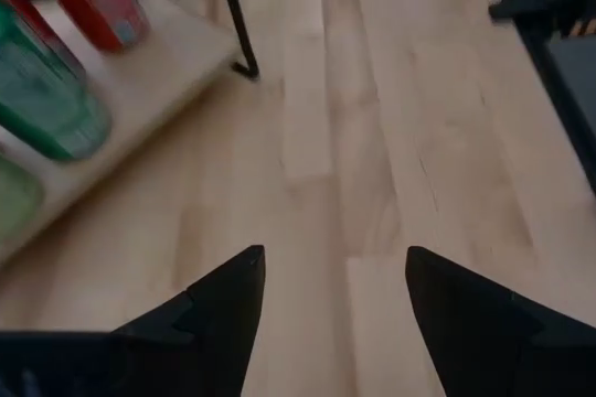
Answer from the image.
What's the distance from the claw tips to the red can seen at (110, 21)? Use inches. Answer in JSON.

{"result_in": 13.9}

